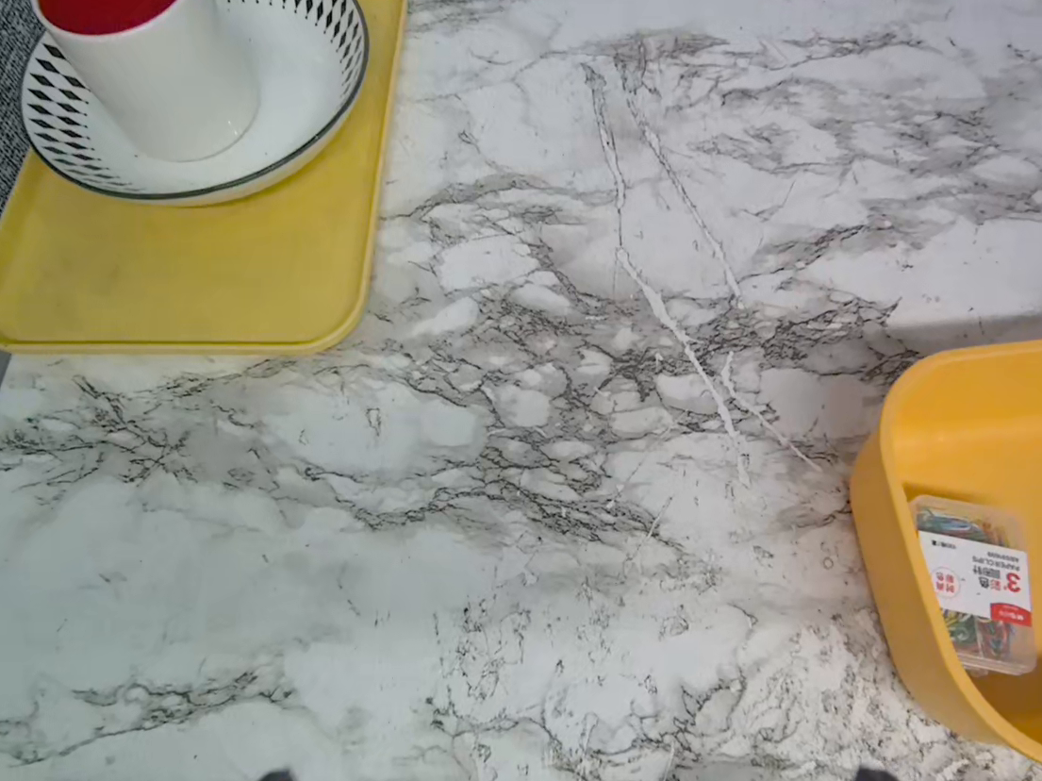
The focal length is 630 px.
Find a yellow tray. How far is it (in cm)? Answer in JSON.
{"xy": [99, 275], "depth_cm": 36.1}
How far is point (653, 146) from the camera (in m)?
0.405
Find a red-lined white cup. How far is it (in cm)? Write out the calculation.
Location: (124, 8)
Endpoints: (87, 86), (212, 1)
Size in the image = √((212 − 87)² + (86 − 1)²) = 151 px
Physical size ≈ 7.9 cm
Depth = focal length × physical size / size in the image = 630 × 7.9 / 151 = 33.0 cm
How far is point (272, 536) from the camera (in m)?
0.312
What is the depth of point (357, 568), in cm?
30.6
